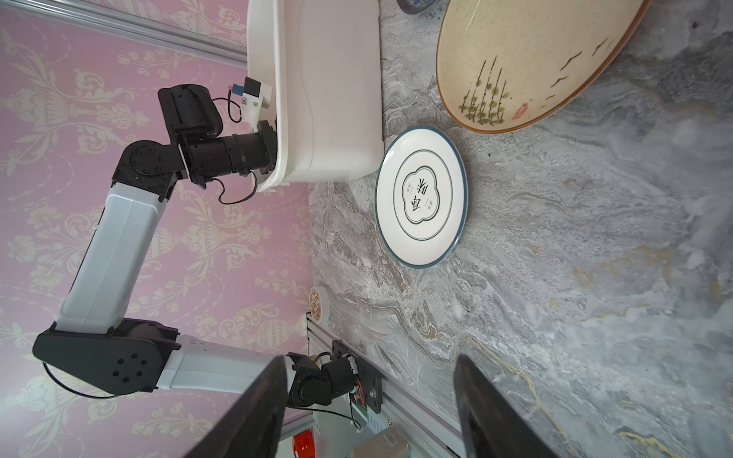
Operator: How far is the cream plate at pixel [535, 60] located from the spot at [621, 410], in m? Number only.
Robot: 0.28
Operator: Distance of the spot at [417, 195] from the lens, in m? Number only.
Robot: 0.37
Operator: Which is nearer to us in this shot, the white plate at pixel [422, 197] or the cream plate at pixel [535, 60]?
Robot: cream plate
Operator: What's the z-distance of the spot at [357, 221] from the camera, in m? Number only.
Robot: 0.53
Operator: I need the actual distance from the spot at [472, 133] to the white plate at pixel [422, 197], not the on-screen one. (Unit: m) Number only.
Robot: 0.10
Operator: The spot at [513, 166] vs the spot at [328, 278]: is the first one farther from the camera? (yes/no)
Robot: No.
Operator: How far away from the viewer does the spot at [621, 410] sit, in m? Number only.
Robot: 0.20
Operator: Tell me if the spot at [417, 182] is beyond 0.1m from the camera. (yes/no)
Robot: Yes.
